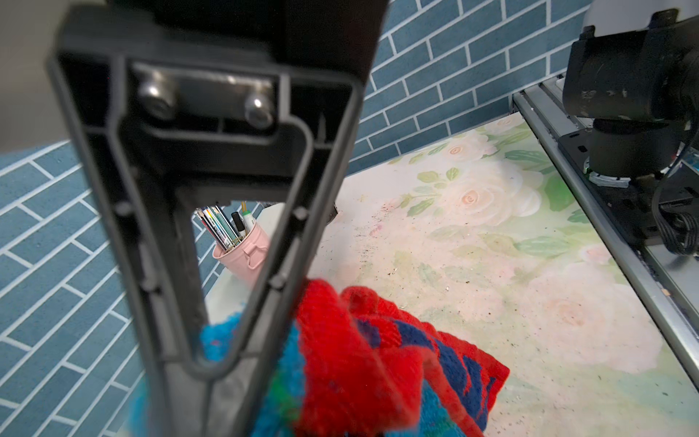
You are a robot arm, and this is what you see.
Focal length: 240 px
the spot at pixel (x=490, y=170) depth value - 0.393 metres
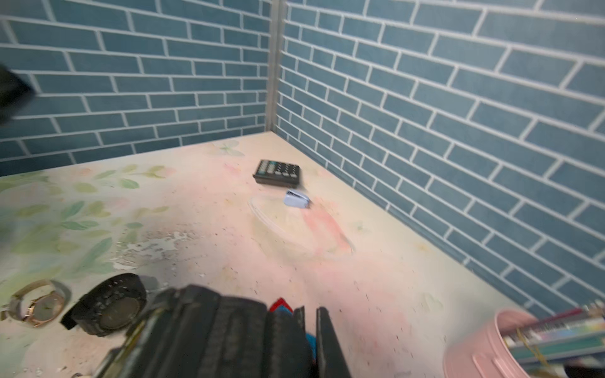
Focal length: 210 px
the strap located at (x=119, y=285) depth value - 0.289 metres
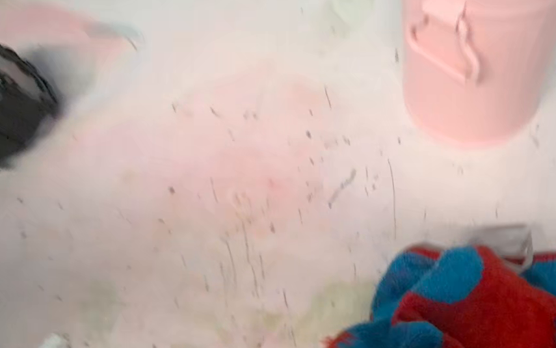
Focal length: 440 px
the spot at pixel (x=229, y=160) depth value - 0.327 metres
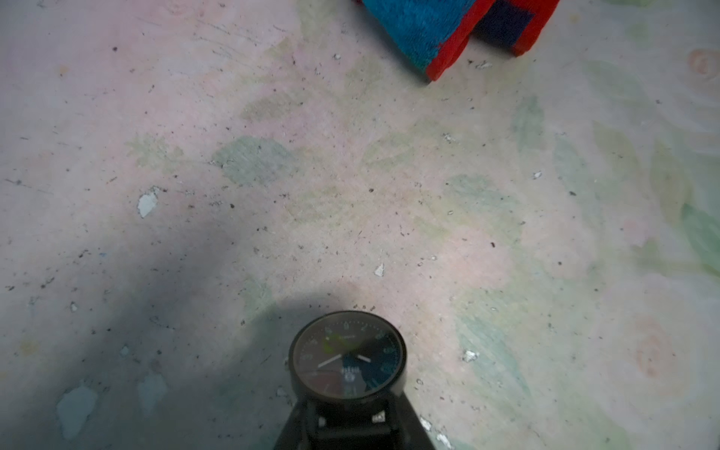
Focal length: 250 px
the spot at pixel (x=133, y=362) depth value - 0.123 metres
